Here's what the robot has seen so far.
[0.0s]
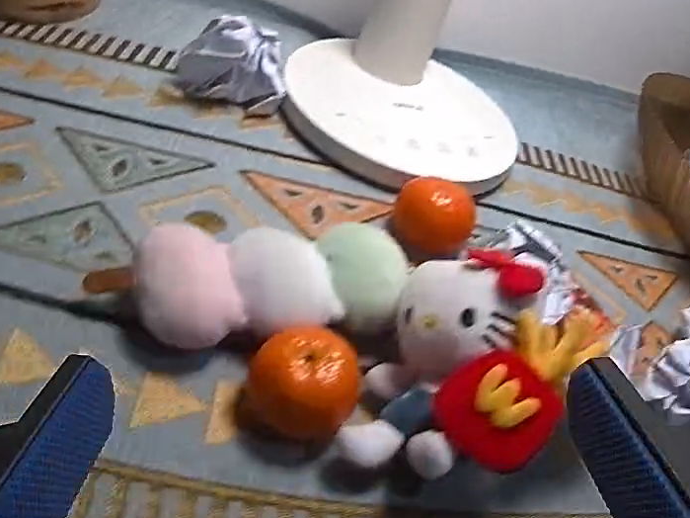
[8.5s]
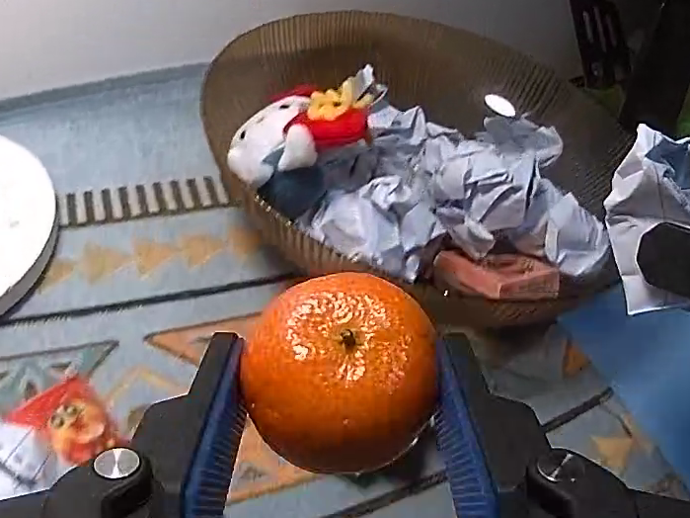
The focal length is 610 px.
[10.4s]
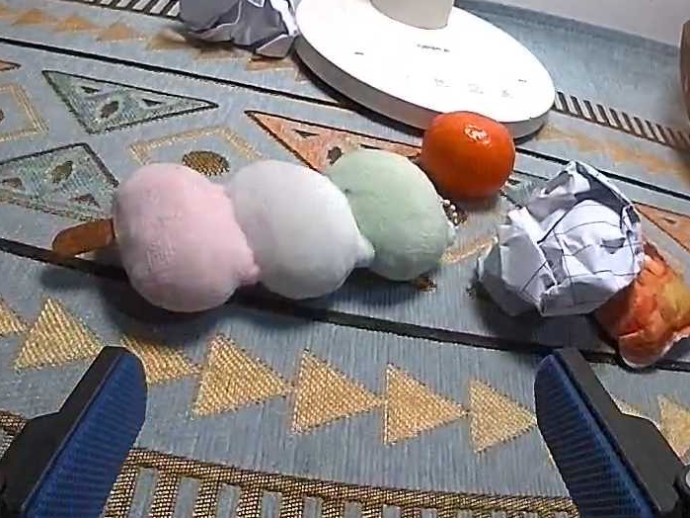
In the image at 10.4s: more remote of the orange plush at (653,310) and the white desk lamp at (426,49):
white desk lamp
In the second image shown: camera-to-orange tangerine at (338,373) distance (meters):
0.098
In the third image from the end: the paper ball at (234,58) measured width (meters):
0.059
